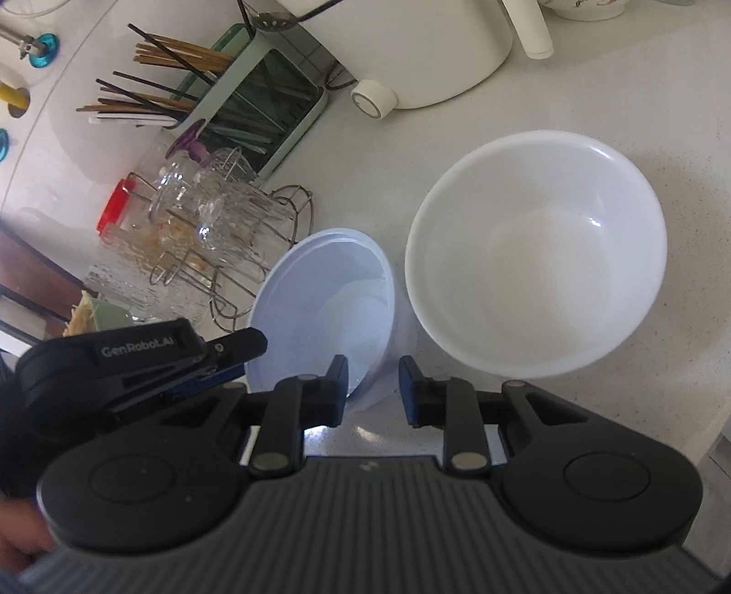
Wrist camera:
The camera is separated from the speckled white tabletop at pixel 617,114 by 0.16 meters.
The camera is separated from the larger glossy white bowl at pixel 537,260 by 0.17 meters.
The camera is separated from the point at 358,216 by 0.27 meters.
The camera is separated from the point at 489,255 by 0.18 meters.
